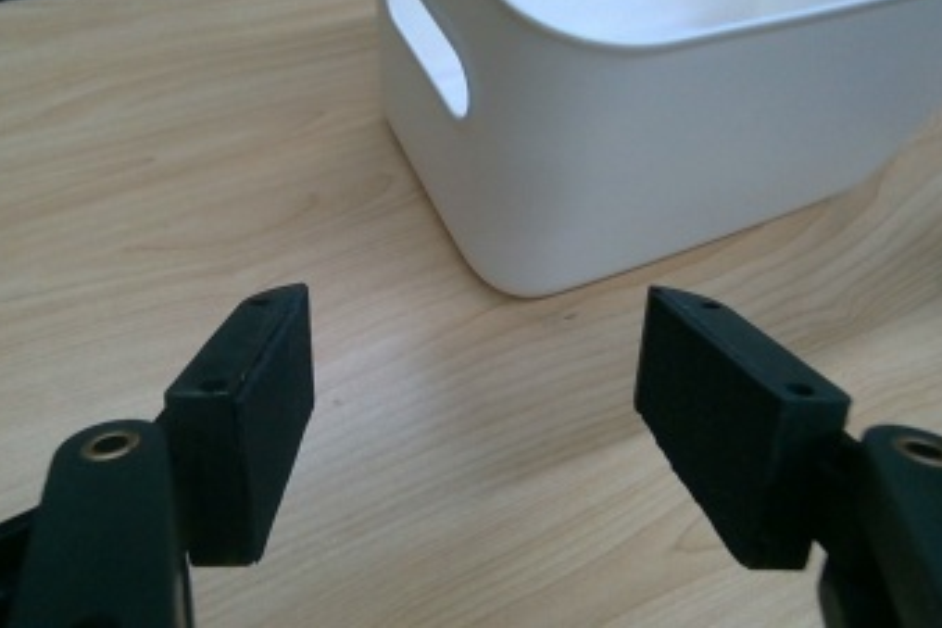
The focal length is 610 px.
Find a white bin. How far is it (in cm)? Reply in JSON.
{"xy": [637, 104], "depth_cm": 18.5}
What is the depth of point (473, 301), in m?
0.291
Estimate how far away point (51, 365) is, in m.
0.261
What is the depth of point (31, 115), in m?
0.339
